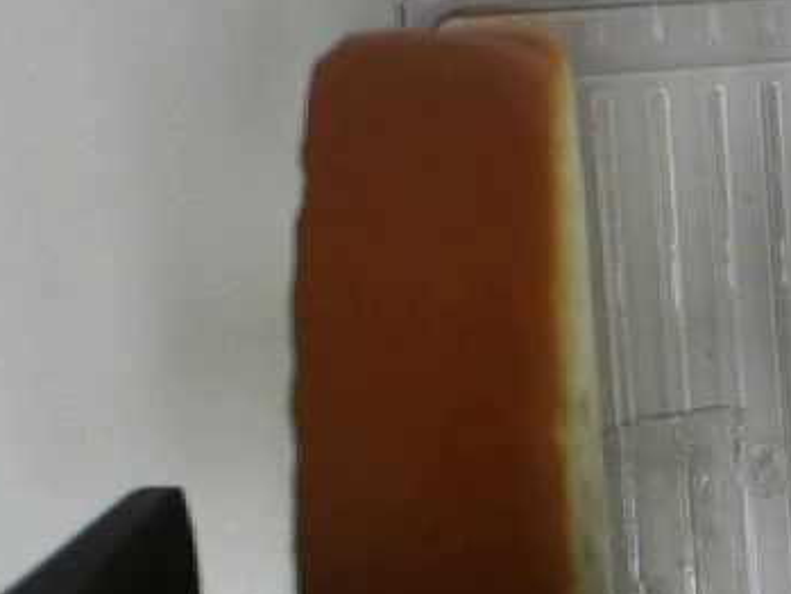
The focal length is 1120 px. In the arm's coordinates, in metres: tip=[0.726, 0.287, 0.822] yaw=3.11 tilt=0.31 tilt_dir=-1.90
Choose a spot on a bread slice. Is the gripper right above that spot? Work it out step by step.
Bread slice: at (434, 456)
Where the gripper would land: (506, 562)
Gap right in the image ≈ -0.011 m
Gap up in the image ≈ 0.022 m
Image right, in the arm's axes = (cos(yaw), sin(yaw)) = (cos(3.11), sin(3.11)) = (-1.000, 0.032)
Image up, in the arm's axes = (-sin(yaw), cos(yaw)) = (-0.032, -1.000)
Move = gap right × image right + gap up × image up = -0.011 × (-1.000, 0.032) + 0.022 × (-0.032, -1.000) = (0.010, -0.022) m
Target = tip + move = (0.726, 0.287) + (0.010, -0.022) = (0.736, 0.265) m
Length of the move = √(0.010² + (-0.022)²) = 0.024 m
Lined up (within 0.02 m)? 0.024 ≥ 0.02, so no
